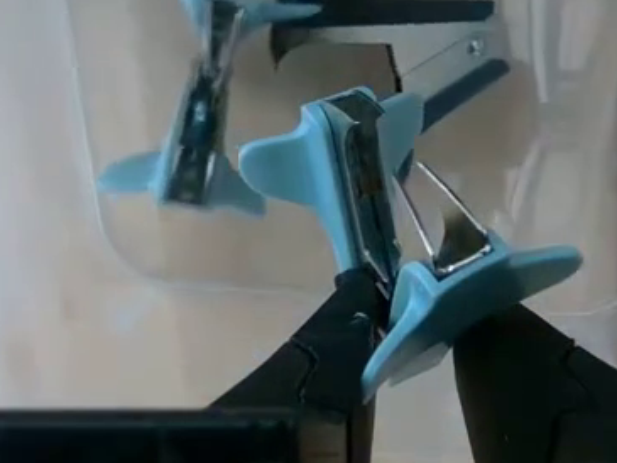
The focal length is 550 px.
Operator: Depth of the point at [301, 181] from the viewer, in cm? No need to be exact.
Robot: about 11 centimeters
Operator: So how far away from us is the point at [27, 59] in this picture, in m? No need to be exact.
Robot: about 0.17 meters
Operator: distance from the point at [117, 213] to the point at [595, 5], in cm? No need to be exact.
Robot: about 16 centimeters
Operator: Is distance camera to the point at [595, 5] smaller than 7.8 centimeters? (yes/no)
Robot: no
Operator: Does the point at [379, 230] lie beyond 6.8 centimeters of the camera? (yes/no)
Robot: yes
